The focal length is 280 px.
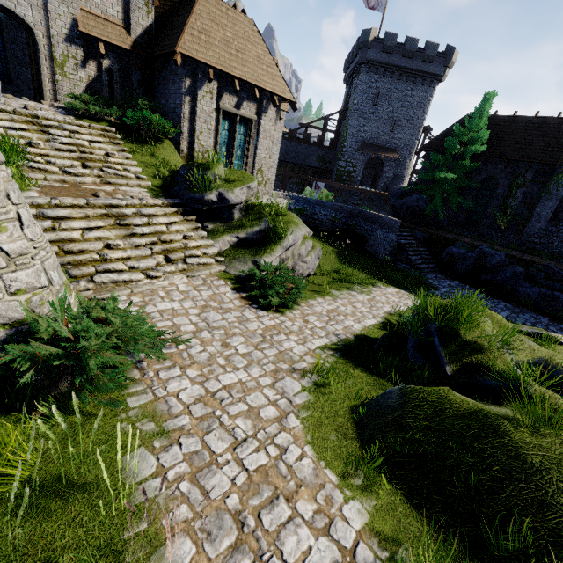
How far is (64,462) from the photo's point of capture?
3.27 meters

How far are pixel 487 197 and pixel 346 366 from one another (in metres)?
23.5

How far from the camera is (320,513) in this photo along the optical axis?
338cm

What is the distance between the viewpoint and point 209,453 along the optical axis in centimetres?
377

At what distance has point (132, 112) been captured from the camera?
11.9 metres

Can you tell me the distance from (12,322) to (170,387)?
2368mm

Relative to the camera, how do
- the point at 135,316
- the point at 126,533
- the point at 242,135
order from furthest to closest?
the point at 242,135 → the point at 135,316 → the point at 126,533

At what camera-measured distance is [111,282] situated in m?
6.68

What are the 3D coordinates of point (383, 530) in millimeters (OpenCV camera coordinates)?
(1244, 3016, 3416)

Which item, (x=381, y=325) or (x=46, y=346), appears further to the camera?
(x=381, y=325)

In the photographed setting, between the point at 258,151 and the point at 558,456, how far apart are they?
54.2 feet

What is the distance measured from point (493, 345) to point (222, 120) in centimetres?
1472

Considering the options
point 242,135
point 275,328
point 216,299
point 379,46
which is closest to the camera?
point 275,328

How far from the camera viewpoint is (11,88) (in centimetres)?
1436

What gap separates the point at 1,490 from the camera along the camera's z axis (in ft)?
9.28

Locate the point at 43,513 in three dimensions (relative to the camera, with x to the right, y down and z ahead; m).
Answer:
(-2.38, 2.32, 2.82)

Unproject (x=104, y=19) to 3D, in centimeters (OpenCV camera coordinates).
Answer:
(-755, -1114, 1198)

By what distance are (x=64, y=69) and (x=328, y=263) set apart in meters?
14.5

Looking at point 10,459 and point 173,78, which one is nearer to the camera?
point 10,459

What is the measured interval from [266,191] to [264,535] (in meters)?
17.1

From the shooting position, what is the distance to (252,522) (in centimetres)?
314

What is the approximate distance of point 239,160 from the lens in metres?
15.9
